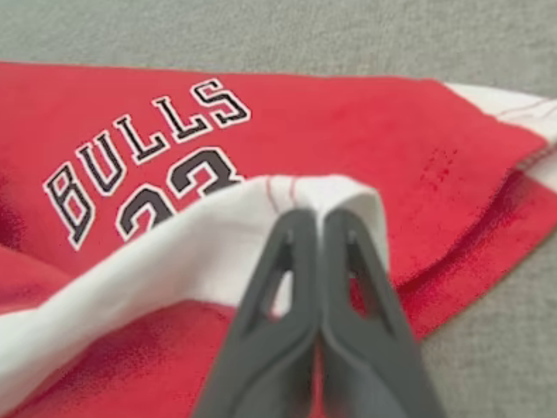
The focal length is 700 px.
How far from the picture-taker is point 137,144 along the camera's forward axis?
0.187 meters

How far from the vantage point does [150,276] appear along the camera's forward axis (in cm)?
12.1

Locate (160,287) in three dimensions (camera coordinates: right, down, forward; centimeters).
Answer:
(-2.1, 1.3, 12.2)

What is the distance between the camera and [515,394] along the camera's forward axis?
117mm

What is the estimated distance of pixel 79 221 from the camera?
18.2cm

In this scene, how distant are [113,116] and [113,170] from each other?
0.072ft

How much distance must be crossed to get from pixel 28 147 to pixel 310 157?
90mm

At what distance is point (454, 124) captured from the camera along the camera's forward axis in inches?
5.58

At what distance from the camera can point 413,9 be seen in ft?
0.663

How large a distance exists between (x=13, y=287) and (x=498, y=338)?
0.345 feet

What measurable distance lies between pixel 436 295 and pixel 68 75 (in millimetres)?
145

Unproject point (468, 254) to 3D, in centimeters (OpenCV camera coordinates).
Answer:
(3.7, 0.9, 13.4)

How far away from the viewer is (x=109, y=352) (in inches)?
5.36

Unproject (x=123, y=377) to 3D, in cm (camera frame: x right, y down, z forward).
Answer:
(-2.9, 3.2, 13.4)

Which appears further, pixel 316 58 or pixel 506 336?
pixel 316 58

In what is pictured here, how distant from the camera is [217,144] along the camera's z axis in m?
0.176

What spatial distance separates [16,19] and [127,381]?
0.911 feet

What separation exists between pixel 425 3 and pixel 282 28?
0.049 metres

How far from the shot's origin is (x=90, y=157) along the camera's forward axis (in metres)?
0.191
